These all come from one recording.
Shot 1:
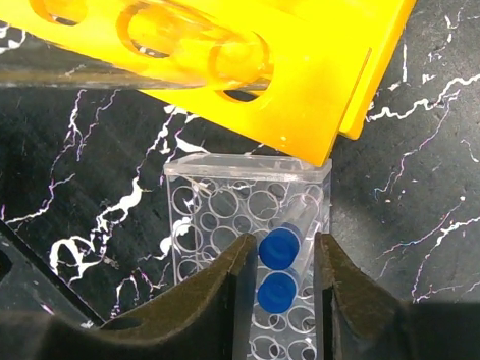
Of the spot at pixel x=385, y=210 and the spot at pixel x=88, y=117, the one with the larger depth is the spot at pixel x=88, y=117.
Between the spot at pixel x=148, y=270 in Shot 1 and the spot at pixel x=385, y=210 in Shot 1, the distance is 6 inches.
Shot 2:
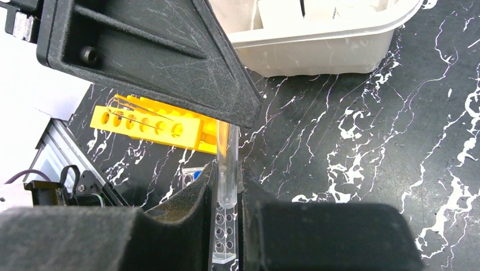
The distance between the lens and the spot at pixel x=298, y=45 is 10 inches.
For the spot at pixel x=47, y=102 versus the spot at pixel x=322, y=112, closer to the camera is the spot at pixel x=322, y=112.
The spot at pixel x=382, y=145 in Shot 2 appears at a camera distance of 12 inches.
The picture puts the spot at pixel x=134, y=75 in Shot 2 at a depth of 4 inches.
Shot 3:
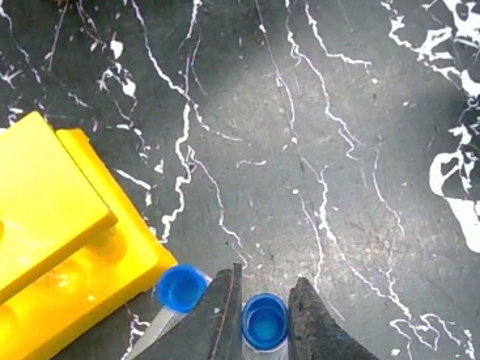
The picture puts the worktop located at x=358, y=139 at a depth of 10 inches.
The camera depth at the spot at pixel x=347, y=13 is 11 inches.
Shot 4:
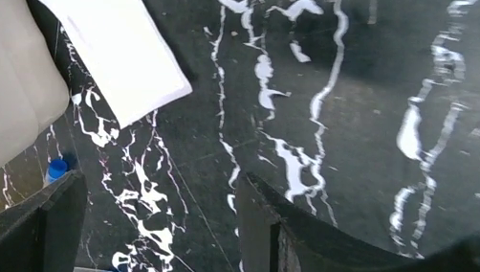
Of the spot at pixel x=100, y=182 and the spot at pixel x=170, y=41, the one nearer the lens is the spot at pixel x=170, y=41.
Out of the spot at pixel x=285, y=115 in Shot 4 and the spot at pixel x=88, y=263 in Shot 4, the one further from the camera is the spot at pixel x=88, y=263 in Shot 4.
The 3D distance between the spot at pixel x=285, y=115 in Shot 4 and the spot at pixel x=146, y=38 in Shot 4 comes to 3 inches.
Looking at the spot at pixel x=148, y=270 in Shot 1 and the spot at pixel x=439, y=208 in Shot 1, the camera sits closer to the spot at pixel x=439, y=208 in Shot 1.
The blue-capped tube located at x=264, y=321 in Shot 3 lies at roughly 6 inches from the camera.
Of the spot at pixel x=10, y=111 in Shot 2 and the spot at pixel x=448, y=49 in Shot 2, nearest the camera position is the spot at pixel x=448, y=49 in Shot 2.
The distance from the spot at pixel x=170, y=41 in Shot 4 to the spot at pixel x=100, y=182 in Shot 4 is 5 inches.
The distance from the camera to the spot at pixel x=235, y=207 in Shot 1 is 9 inches.
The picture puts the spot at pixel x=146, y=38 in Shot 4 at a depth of 9 inches.
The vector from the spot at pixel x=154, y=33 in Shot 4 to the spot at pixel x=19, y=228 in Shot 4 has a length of 6 inches.
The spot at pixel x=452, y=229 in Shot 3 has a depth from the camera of 9 inches.
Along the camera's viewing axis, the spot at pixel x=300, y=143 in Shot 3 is 10 inches out.
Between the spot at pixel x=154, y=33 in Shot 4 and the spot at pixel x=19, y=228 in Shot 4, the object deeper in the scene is the spot at pixel x=154, y=33 in Shot 4.
